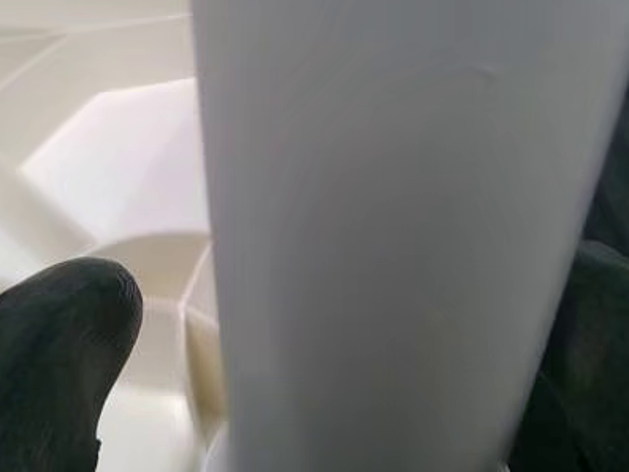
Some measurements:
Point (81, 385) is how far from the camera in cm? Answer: Depth: 8 cm.
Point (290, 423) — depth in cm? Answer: It's roughly 7 cm from the lens.
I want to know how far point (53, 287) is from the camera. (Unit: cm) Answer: Roughly 8 cm from the viewpoint.
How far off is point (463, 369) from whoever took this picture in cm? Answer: That's 7 cm.
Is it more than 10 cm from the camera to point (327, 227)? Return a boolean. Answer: False
